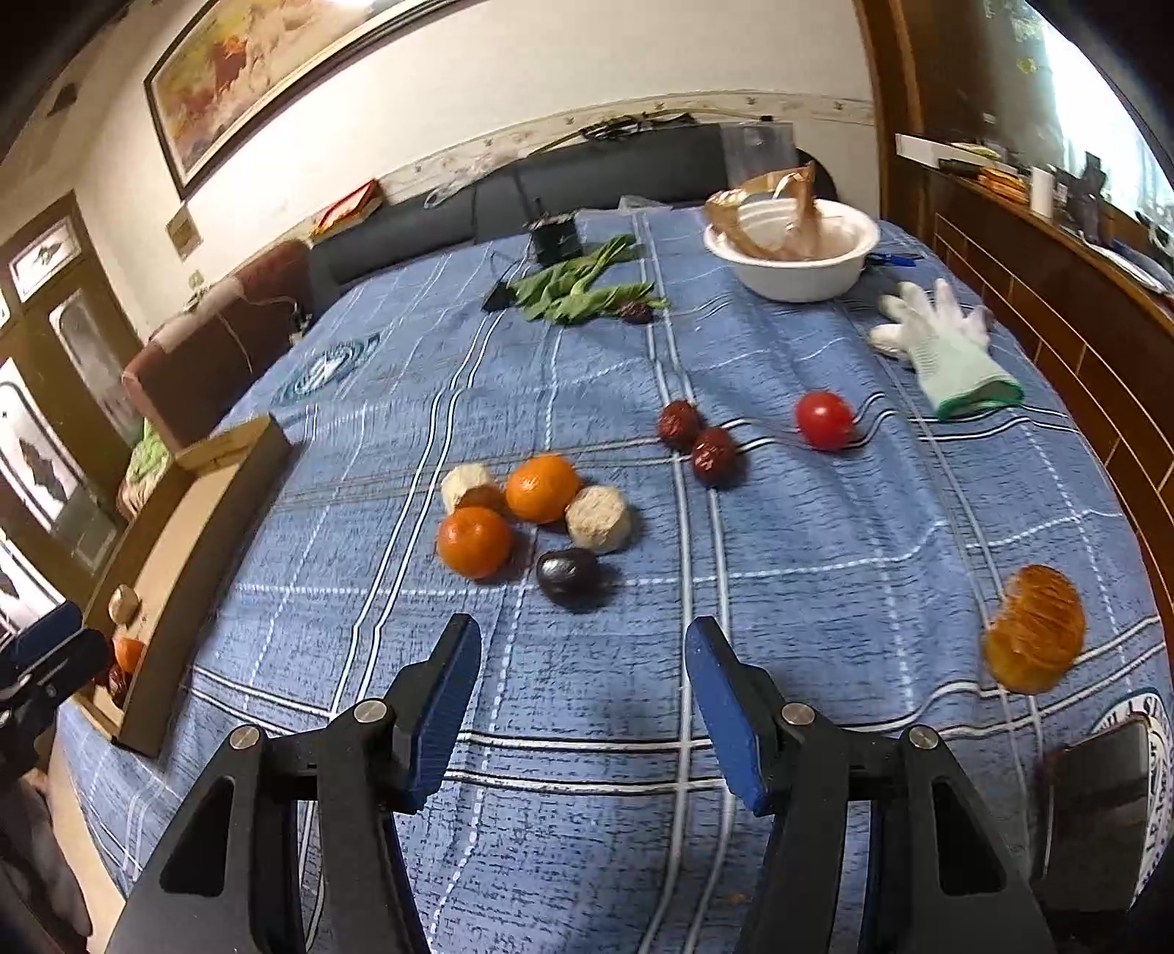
Prompt: If a scanner bar swept this photo starting at its right side, which would it pass over later, the white glove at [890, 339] or the orange at [540, 492]?
Response: the orange

Prompt: Which border of the image, left or right, is farther from the white glove?
Response: left

Prompt: A gripper sweeps horizontally across the image from the right edge to the left edge. Which does it pass first, the orange at [540, 492] or the red fruit at [821, 412]?
Response: the red fruit

